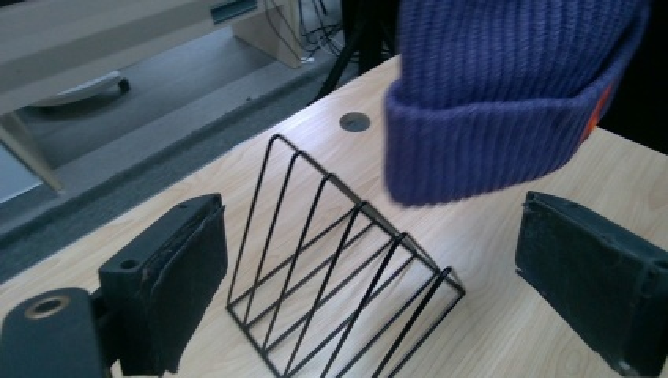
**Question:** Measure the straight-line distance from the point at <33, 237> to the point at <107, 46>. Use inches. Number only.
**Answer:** 26.4

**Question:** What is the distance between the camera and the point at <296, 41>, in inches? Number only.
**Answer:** 65.3

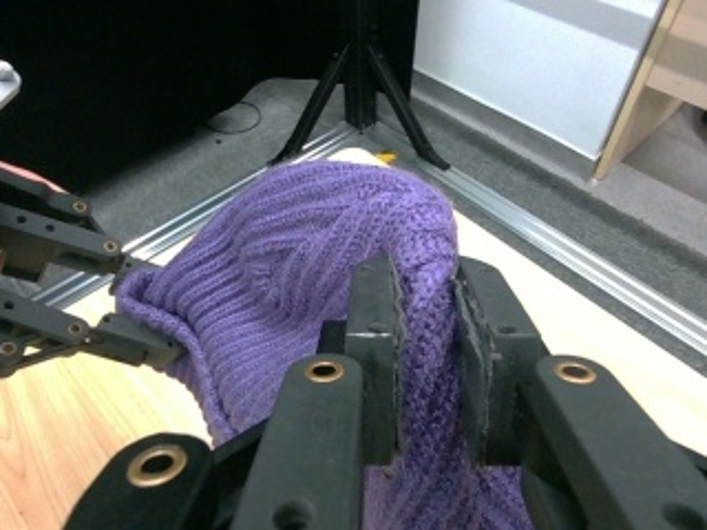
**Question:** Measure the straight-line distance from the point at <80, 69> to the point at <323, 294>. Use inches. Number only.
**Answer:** 53.5

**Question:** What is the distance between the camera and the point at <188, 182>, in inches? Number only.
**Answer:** 61.0

